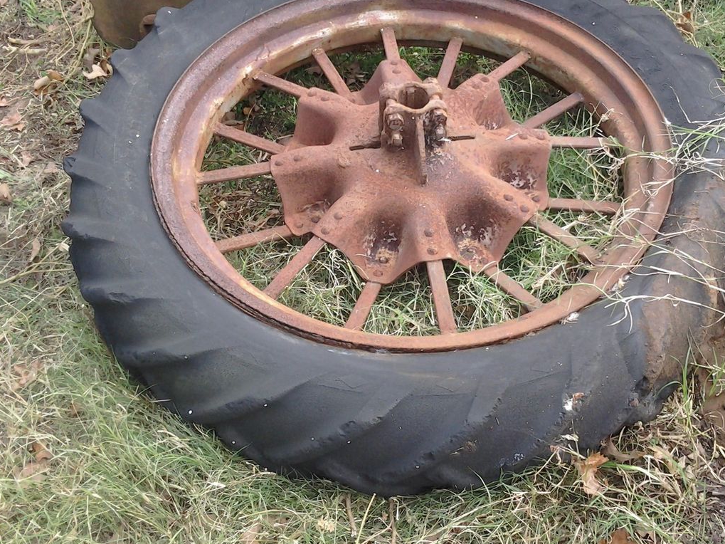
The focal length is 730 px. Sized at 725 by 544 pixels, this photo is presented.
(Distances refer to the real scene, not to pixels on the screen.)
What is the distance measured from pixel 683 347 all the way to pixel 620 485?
0.49 metres

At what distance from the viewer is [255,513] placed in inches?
89.4

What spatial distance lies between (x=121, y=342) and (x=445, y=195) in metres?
1.17

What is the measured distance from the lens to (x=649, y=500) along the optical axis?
7.43 feet

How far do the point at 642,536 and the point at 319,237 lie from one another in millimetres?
1411

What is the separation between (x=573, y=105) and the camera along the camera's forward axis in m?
2.77

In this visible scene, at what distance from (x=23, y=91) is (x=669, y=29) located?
2955mm

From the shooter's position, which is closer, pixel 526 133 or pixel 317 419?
pixel 317 419

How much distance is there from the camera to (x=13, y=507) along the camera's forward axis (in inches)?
90.6

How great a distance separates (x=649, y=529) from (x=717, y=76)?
1.67 meters

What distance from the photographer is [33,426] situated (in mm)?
2493

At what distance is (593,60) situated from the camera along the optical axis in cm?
272

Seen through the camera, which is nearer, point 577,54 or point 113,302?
point 113,302

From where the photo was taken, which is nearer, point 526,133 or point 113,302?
point 113,302

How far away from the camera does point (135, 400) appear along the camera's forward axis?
246 cm

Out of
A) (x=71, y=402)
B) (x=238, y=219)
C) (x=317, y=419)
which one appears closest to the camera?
(x=317, y=419)

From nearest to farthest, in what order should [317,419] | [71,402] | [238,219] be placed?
[317,419]
[71,402]
[238,219]

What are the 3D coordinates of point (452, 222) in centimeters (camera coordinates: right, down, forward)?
(32, -17, 255)

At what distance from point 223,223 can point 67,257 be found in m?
0.63

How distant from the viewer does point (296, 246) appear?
2.80m

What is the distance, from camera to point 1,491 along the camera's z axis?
7.59 ft

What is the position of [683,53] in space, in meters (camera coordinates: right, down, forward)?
(1.21, -0.83, 2.70)

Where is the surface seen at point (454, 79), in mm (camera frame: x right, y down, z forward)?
(427, -896, 3361)
